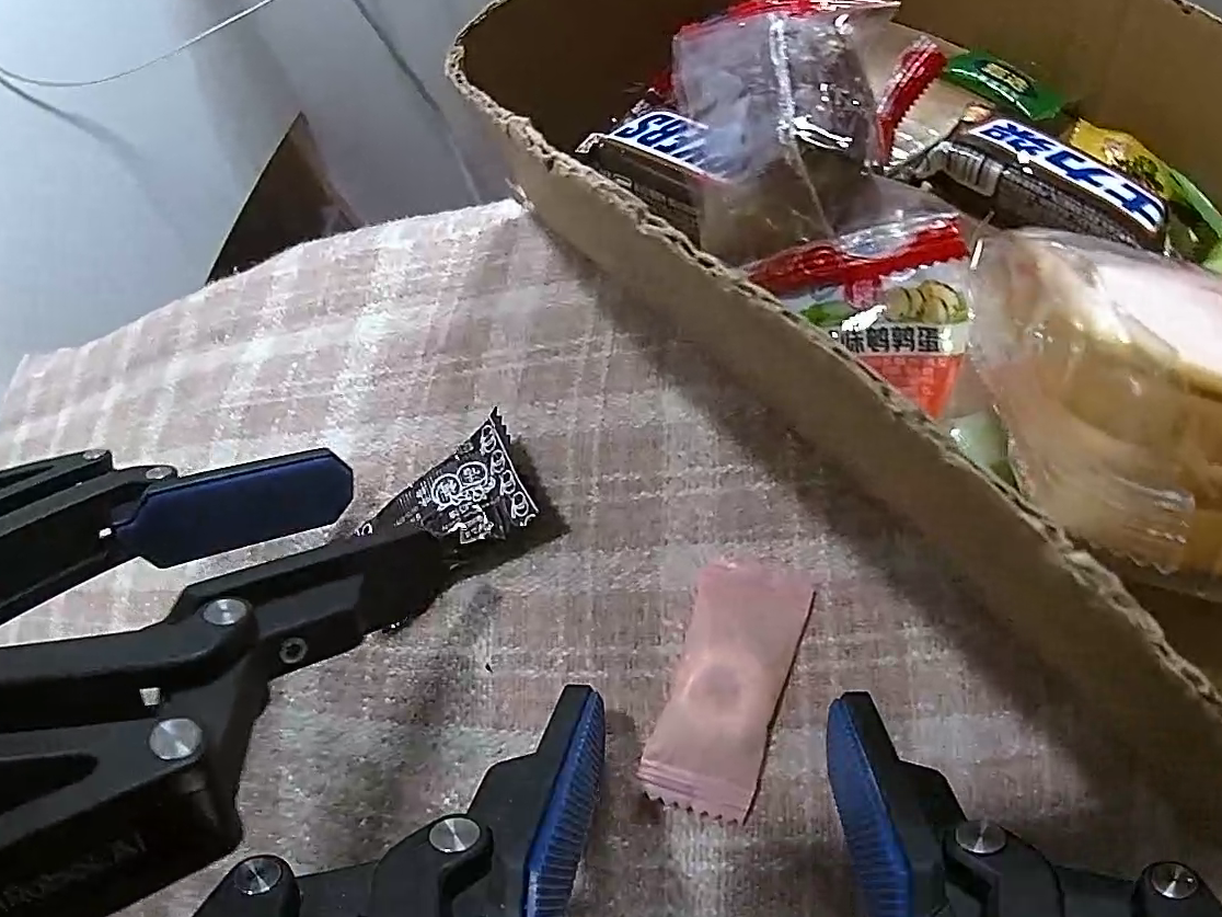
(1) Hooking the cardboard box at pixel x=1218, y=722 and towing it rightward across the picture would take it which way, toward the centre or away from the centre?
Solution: Away from the centre
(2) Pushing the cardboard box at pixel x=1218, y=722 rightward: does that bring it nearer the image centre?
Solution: No
